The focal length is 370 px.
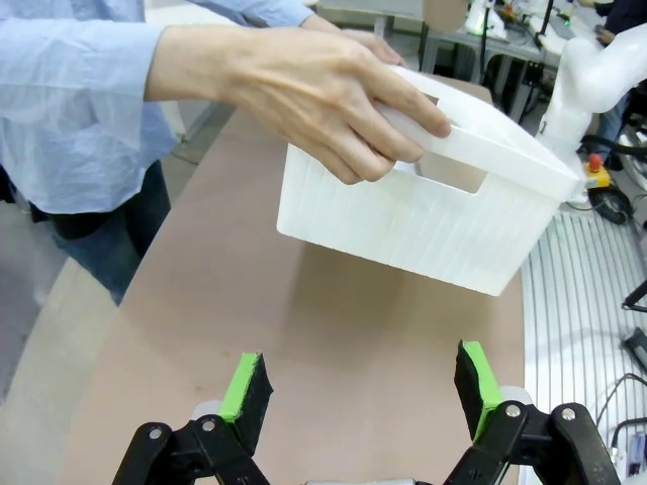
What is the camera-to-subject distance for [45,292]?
62.00 inches

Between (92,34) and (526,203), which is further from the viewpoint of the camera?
(526,203)

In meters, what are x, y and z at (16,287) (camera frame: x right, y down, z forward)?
(-1.786, 0.227, 1.584)

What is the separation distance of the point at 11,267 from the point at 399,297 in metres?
2.327

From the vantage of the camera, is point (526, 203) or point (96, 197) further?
point (96, 197)

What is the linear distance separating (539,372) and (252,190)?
62.2 cm

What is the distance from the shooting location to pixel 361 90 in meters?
0.197

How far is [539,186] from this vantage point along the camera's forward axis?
26.1 cm

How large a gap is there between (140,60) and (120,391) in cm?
42.2

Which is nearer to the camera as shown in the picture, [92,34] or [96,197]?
[92,34]

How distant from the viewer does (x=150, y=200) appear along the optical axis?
0.800m

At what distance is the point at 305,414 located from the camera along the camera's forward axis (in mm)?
419

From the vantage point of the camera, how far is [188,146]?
86.18 inches

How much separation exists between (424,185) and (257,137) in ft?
1.669

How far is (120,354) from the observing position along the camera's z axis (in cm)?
45.6

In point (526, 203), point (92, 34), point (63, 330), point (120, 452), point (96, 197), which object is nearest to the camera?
point (92, 34)

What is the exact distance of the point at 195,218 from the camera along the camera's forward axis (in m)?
0.599

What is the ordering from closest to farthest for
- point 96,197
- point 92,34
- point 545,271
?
point 92,34 < point 96,197 < point 545,271

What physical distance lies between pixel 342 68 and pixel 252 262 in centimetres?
40.0

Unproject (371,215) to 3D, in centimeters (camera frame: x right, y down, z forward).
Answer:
(4.2, -2.9, 32.4)

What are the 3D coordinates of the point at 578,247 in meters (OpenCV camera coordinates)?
(0.611, -0.003, 0.732)

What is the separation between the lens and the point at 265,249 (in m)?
0.563

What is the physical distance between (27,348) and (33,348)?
49 millimetres
